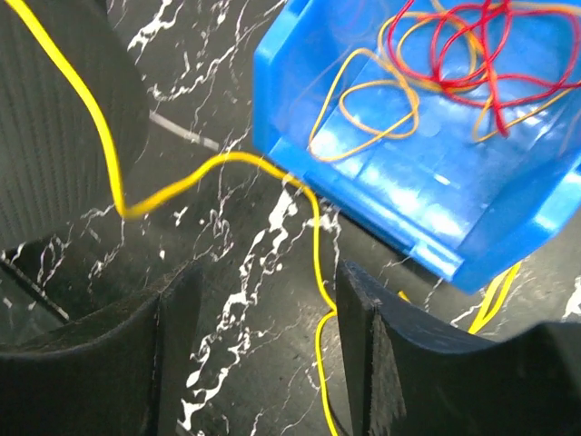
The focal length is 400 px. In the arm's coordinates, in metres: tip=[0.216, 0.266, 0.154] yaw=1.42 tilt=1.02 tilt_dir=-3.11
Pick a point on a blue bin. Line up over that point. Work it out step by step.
Blue bin: at (447, 213)
Where the gripper would land: (328, 268)
Gap right in the picture ≈ 0.080 m
Gap up in the picture ≈ 0.036 m
Picture right, in the arm's axes = (cos(yaw), sin(yaw)) = (cos(1.42), sin(1.42)) = (0.150, 0.989)
Picture up, in the arm's axes = (-sin(yaw), cos(yaw)) = (-0.989, 0.150)
Move = gap right * picture right + gap up * picture up = 0.080 * (0.150, 0.989) + 0.036 * (-0.989, 0.150) = (-0.024, 0.085) m
Target = tip + move = (0.216, 0.266) + (-0.024, 0.085) = (0.192, 0.351) m
Length of the move = sqrt((-0.024)^2 + 0.085^2) = 0.088 m
Lined up before the move (within 0.02 m)? 0.088 >= 0.02, so no
